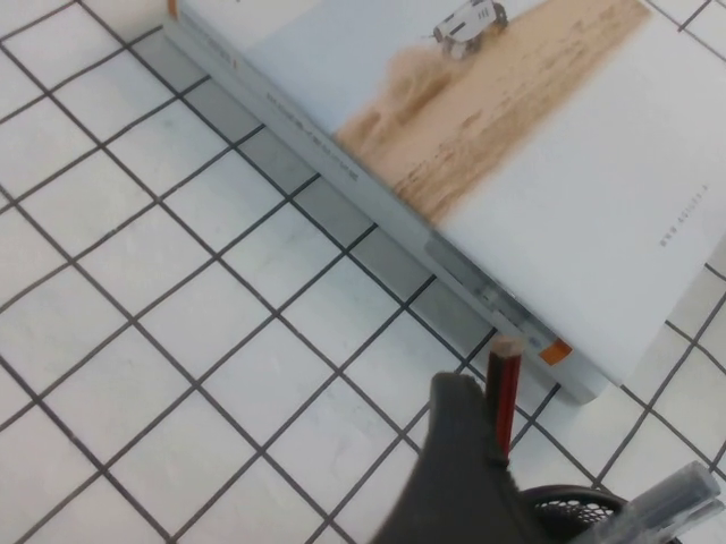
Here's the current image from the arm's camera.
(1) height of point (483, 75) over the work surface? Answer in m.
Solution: 0.035
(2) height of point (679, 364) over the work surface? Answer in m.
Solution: 0.000
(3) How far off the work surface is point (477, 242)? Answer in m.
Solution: 0.035
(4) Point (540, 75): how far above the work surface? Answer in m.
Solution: 0.035
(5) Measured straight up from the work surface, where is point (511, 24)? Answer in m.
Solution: 0.035
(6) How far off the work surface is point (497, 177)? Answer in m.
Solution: 0.036
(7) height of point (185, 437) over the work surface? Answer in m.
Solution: 0.000
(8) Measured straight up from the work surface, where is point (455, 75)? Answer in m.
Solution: 0.035
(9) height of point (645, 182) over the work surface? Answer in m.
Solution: 0.036
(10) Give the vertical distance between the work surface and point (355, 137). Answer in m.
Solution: 0.034
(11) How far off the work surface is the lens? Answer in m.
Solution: 0.291
